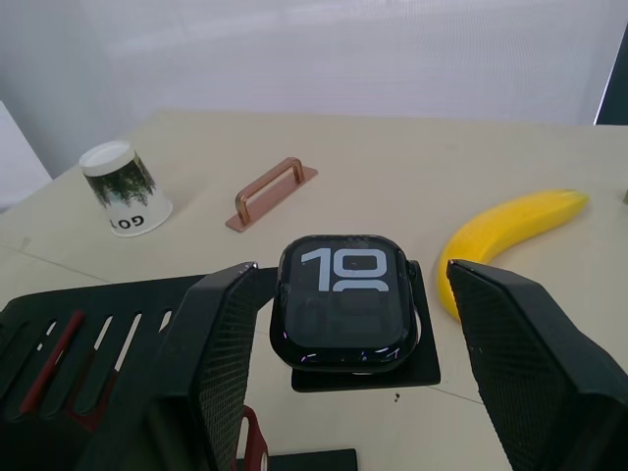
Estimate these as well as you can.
<question>Hey, how wide's the paper cup, in millimeters? A rough figure will do.</question>
<answer>Roughly 64 mm</answer>
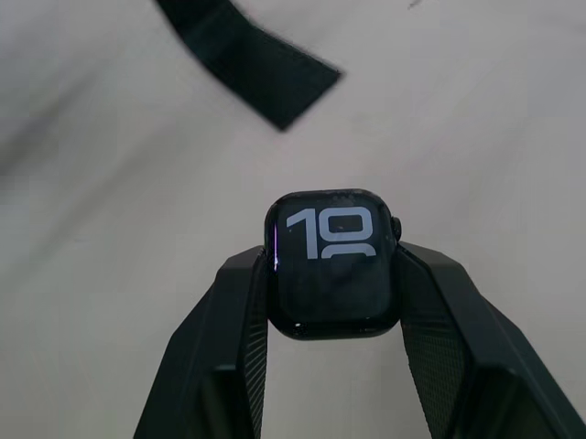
<question>Hey, how wide's the watch, in millimeters? A rough figure will do.</question>
<answer>Roughly 31 mm</answer>
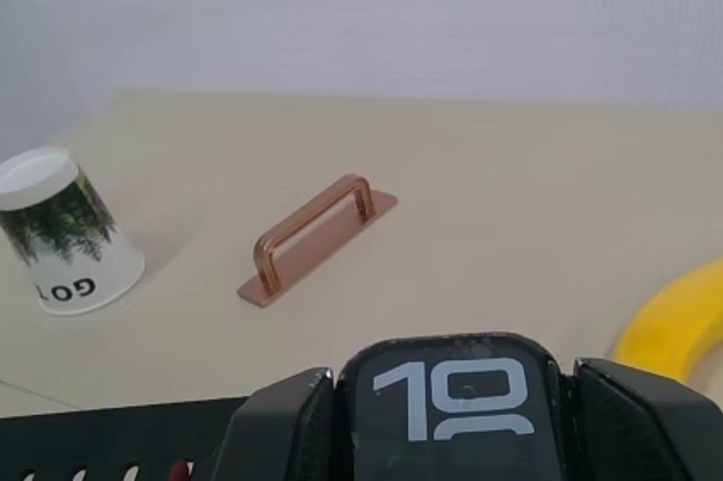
<question>Hey, how wide's the tipped paper cup, in millimeters? A rough figure will do.</question>
<answer>Roughly 63 mm</answer>
